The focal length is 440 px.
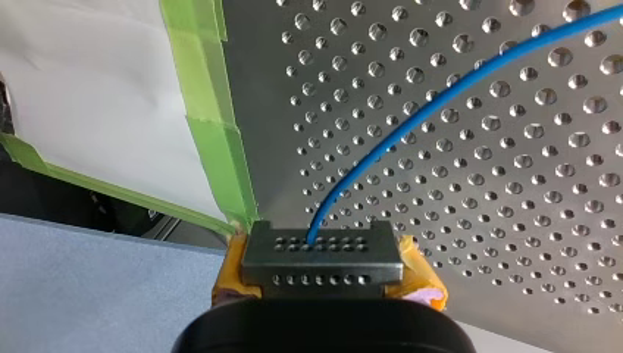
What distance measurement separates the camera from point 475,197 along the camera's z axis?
26.5 centimetres

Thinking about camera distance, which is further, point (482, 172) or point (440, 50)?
point (482, 172)

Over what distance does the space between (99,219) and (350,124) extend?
29.73 inches

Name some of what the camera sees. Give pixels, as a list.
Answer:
- blue cable [443, 99]

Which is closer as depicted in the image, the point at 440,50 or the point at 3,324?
the point at 440,50

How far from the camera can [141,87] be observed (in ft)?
1.070

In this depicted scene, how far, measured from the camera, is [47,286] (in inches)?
20.92

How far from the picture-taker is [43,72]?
37.1cm

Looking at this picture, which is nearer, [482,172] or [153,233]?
[482,172]

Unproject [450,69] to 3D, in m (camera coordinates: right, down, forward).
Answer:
(0.066, -0.058, 0.215)

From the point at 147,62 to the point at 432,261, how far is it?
245 millimetres

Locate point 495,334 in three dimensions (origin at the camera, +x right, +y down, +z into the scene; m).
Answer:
(0.147, 0.117, 0.359)

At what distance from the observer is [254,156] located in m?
0.325

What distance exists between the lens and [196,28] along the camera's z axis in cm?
26.2

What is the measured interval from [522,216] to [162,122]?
26.4cm

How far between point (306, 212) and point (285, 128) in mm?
83

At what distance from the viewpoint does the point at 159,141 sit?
366 millimetres

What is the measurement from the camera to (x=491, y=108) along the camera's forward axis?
220 mm
